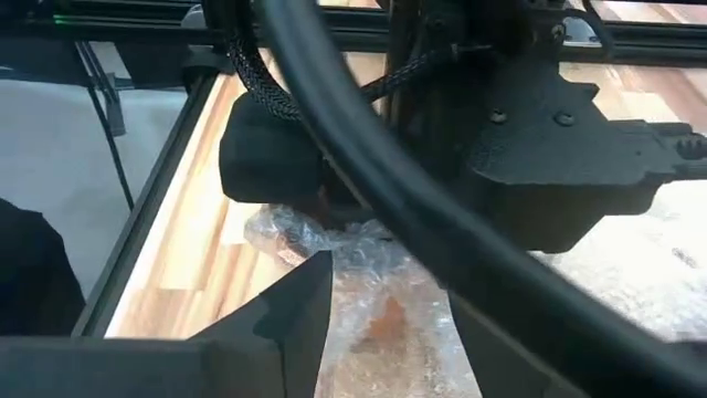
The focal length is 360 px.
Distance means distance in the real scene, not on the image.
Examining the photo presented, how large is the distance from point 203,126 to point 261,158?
0.240m

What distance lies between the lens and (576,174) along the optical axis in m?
0.098

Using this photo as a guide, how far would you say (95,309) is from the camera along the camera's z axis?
22.6cm

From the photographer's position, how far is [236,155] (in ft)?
0.447

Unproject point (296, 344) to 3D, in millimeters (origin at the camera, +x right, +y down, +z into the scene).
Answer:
(-10, 26, 64)

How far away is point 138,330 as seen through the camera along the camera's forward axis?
223 mm

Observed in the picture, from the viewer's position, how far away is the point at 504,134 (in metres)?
0.106

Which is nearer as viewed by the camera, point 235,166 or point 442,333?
point 235,166

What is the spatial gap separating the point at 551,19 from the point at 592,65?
1.323 feet

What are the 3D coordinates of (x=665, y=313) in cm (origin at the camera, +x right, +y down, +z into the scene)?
(21.5, 7.7, 24.2)

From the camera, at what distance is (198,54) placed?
0.411m

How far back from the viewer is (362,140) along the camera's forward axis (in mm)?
46

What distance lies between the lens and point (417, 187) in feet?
0.150

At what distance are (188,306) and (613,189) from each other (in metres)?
0.236

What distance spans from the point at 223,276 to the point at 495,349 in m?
0.210

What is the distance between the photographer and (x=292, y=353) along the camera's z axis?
2.40 inches

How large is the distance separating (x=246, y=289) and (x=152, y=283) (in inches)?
2.53

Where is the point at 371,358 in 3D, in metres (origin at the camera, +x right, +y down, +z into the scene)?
(0.013, 0.096, 0.218)

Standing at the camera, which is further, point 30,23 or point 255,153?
point 30,23

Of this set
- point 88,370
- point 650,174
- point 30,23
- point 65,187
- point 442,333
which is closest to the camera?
point 88,370

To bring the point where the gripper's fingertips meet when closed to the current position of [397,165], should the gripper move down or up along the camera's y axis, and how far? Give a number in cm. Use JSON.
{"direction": "up", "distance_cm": 2.3}

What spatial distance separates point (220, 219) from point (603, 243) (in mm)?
298

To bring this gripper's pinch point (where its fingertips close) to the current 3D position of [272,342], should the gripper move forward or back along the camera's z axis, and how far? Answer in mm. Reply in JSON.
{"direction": "back", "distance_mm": 54}

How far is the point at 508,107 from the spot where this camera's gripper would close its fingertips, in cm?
6.0

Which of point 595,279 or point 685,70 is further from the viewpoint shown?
point 685,70

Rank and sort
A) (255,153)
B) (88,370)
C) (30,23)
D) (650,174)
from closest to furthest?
(88,370) → (650,174) → (255,153) → (30,23)

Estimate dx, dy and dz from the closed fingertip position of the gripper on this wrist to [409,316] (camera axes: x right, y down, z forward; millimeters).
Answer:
(28, 58, 126)
